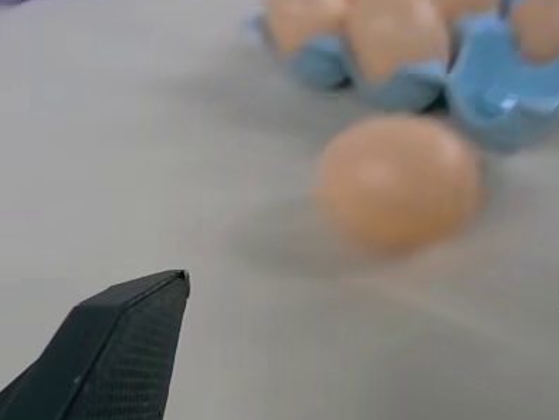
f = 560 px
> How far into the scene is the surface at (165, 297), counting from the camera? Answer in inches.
The depth is 3.6 inches.
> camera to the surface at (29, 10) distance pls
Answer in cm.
45.2 centimetres or so.
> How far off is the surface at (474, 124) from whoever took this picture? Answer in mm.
Somewhere near 205 millimetres.
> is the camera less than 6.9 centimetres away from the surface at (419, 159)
nope
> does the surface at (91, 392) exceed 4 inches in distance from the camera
nope
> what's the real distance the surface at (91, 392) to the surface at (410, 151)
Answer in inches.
Just about 4.7 inches.
